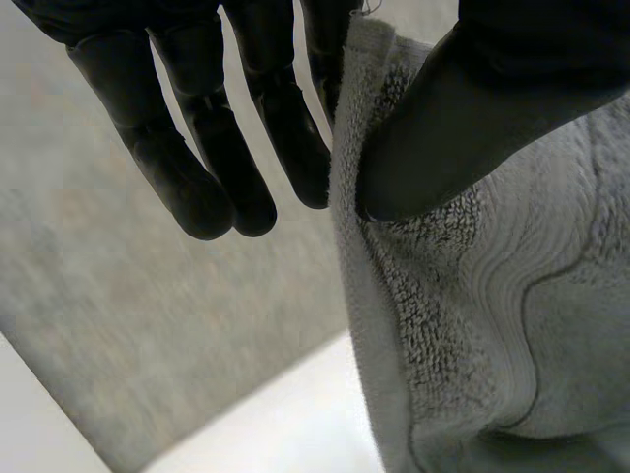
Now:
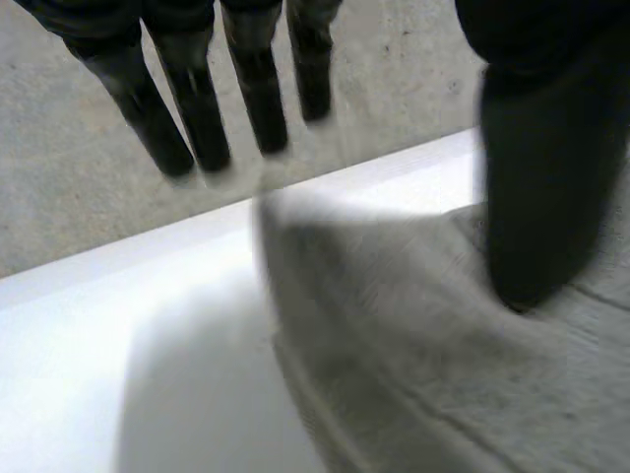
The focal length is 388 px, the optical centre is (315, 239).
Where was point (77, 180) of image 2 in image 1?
[209, 367]
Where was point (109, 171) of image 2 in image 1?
[229, 354]
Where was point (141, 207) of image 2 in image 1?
[255, 372]
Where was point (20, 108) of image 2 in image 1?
[167, 330]
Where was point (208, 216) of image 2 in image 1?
[305, 370]
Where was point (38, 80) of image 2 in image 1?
[175, 308]
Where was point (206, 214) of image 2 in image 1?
[302, 366]
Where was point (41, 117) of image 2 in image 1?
[180, 332]
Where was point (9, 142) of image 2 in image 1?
[164, 354]
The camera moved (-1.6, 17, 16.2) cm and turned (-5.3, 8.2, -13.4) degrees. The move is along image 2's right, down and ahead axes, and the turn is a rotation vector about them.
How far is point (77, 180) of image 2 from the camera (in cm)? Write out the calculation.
Match in image 1: (209, 367)
Lens distortion: small
Without the rotation = (209, 367) rotated by (5.3, -8.2, 13.4) degrees = (126, 299)
Disparity in y = 299 - 180 = 119 px
Pixels from centre = 299 - 239 = 60 px
Depth = (focal length × move down - pixels from centre × move ahead) / disparity = (388 × 17 - 60 × 16.2) / 119 = (6596 - 972) / 119 = 5624 / 119 = 47.3 cm
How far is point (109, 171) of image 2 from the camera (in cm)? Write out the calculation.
Match in image 1: (229, 354)
Lens distortion: small
Without the rotation = (229, 354) rotated by (5.3, -8.2, 13.4) degrees = (150, 291)
Disparity in y = 291 - 171 = 120 px
Pixels from centre = 291 - 239 = 52 px
Depth = (focal length × move down - pixels from centre × move ahead) / disparity = (388 × 17 - 52 × 16.2) / 120 = (6596 - 842.4) / 120 = 5753.6 / 120 = 47.9 cm
